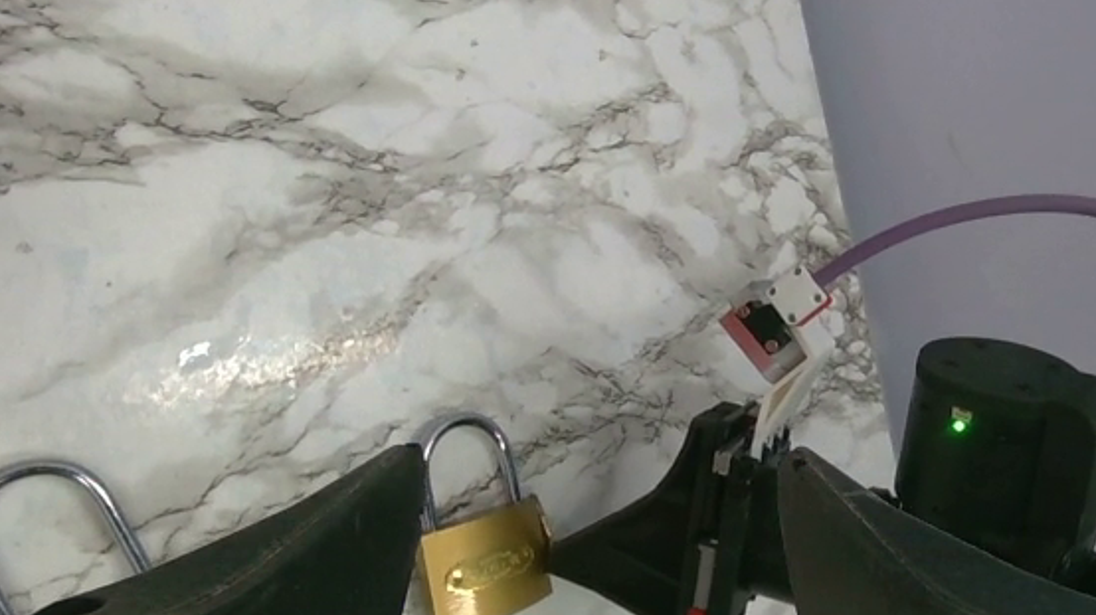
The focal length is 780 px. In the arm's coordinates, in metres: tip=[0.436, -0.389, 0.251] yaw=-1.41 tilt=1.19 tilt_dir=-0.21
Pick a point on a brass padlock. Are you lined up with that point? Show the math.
Brass padlock: at (483, 564)
Where the gripper would land if it went straight down: (247, 481)
Error right in the image ~ 0.102 m
Error up in the image ~ -0.037 m
Image right, in the arm's axes = (cos(yaw), sin(yaw)) = (cos(-1.41), sin(-1.41)) = (0.160, -0.987)
Image up, in the arm's axes = (-sin(yaw), cos(yaw)) = (0.987, 0.160)
Move = error right * image right + error up * image up = 0.102 * (0.160, -0.987) + (-0.037) * (0.987, 0.160) = (-0.020, -0.107) m
Target = tip + move = (0.436, -0.389) + (-0.020, -0.107) = (0.416, -0.496) m
Length of the move = sqrt((-0.020)**2 + (-0.107)**2) = 0.109 m
Lined up (within 0.02 m)? 0.109 >= 0.02, so no
